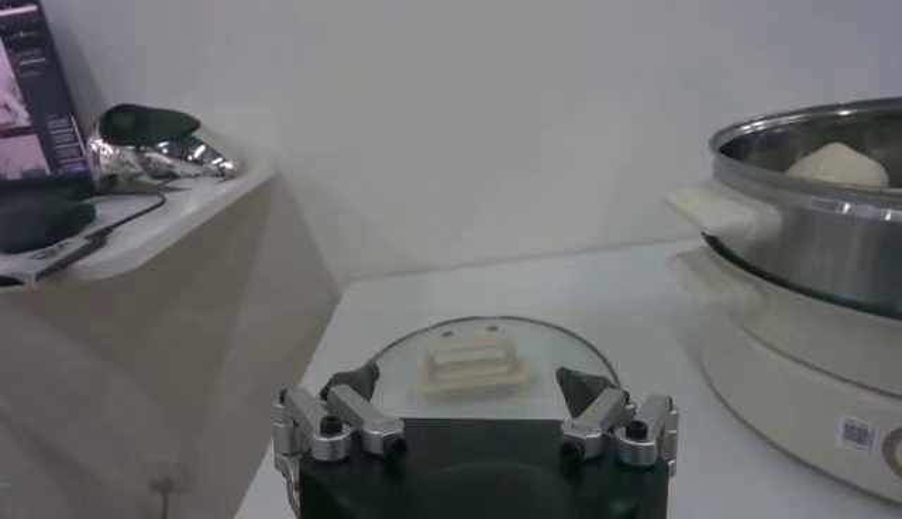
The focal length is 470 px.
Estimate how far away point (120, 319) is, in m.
0.817
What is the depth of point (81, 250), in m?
0.391
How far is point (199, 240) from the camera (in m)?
0.747
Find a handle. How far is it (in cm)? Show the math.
Pixel: (727, 215)
Opposite edges: (677, 192), (773, 235)
Apparent span = √((773 − 677)² + (235 − 192)²) = 105 px
Actual span ≈ 7.5 cm
Distance = focal length × actual span / apparent span = 470 × 7.5 / 105 = 33.6 cm
